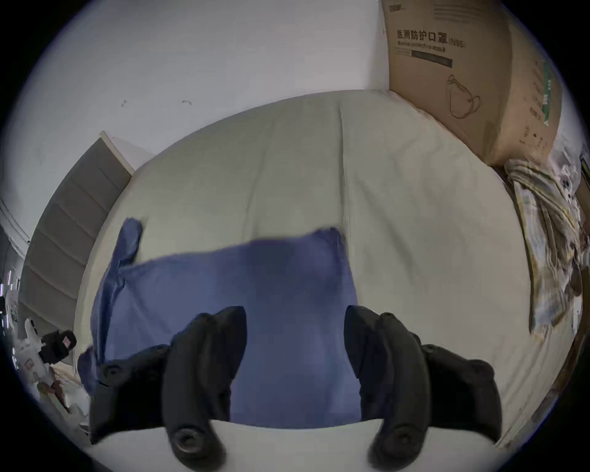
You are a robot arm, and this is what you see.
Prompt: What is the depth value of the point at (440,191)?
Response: ~21 cm

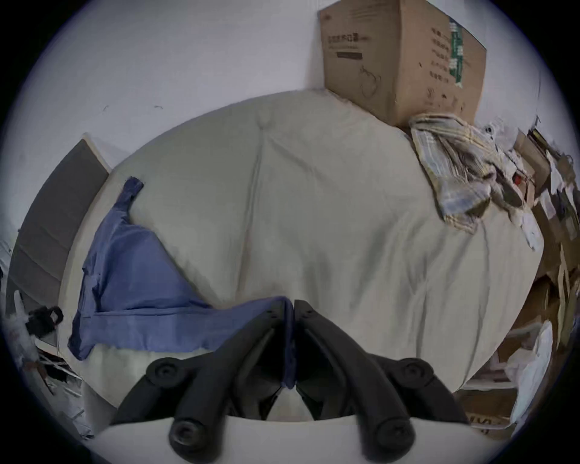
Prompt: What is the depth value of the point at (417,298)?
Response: ~16 cm

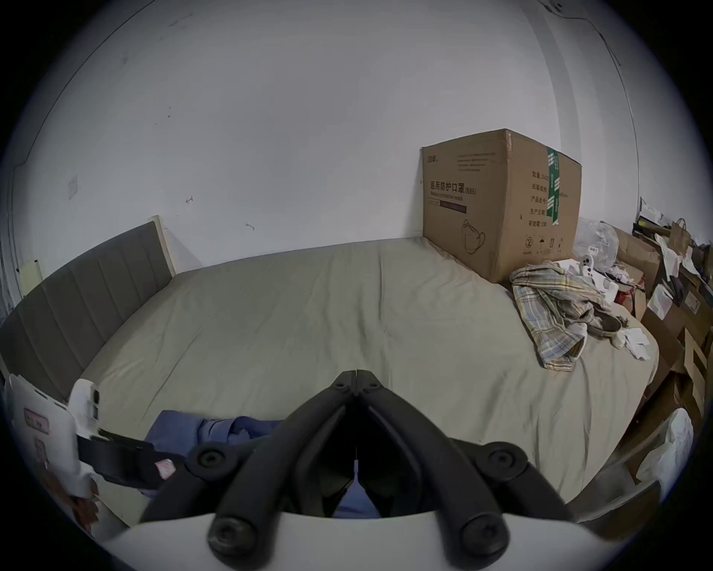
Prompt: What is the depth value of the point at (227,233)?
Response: ~96 cm

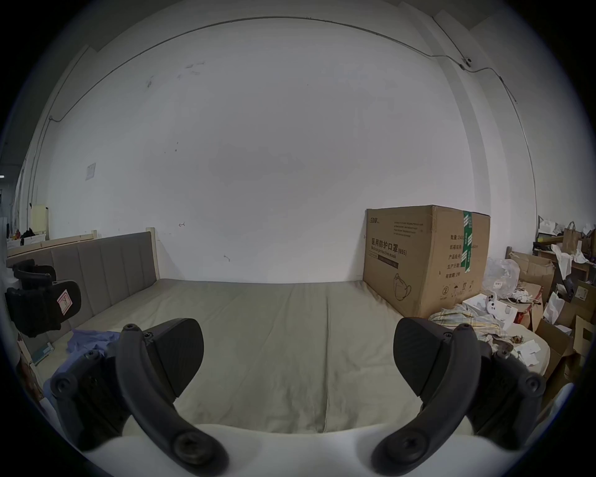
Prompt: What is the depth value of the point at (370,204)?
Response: ~112 cm

